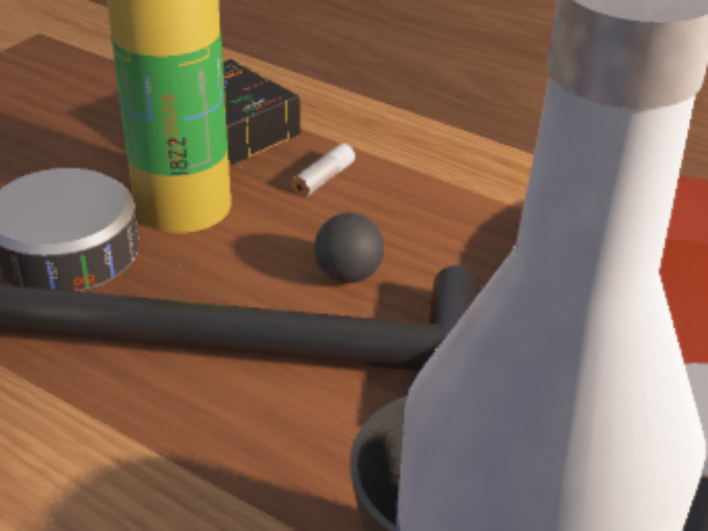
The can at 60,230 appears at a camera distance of 59.9 cm.
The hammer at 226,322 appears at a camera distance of 55.8 cm.
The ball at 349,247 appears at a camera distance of 59.8 cm.
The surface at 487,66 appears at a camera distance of 102.0 cm.
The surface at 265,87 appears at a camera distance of 74.6 cm.
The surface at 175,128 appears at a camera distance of 61.8 cm.
